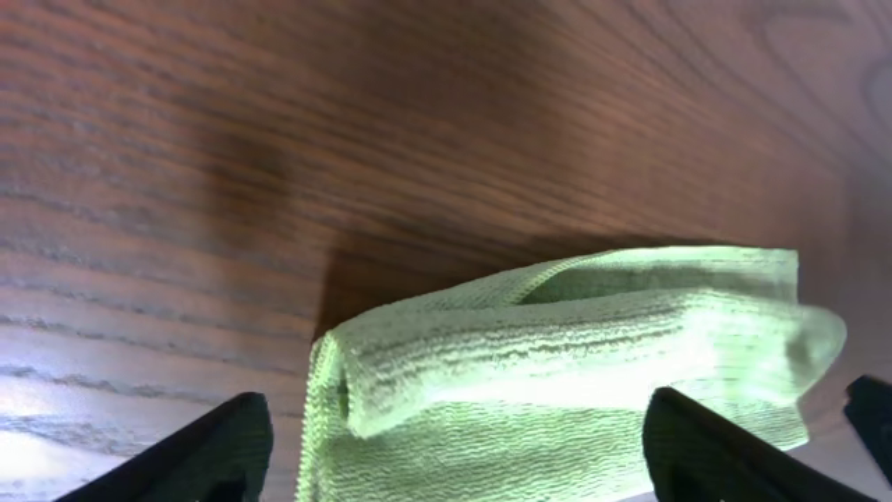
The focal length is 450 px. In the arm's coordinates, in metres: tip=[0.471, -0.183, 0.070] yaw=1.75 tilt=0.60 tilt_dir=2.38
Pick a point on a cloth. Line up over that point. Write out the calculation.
Cloth: pixel (484, 382)
Spot straight below the gripper: (383, 357)
Error right in the image ≈ 0.035 m
Error up in the image ≈ -0.014 m
Image right, in the arm's axes = (cos(yaw), sin(yaw)) = (cos(1.75), sin(1.75)) = (-0.178, 0.984)
Image up, in the arm's axes = (-sin(yaw), cos(yaw)) = (-0.984, -0.178)
Move = error right × image right + error up × image up = 0.035 × (-0.178, 0.984) + (-0.014) × (-0.984, -0.178) = (0.008, 0.037) m
Goal = tip + move = (0.471, -0.183) + (0.008, 0.037) = (0.479, -0.146) m
Distance to move = √(0.008² + 0.037²) = 0.038 m
Lined up before moving (within 0.02 m)? 0.038 ≥ 0.02, so no
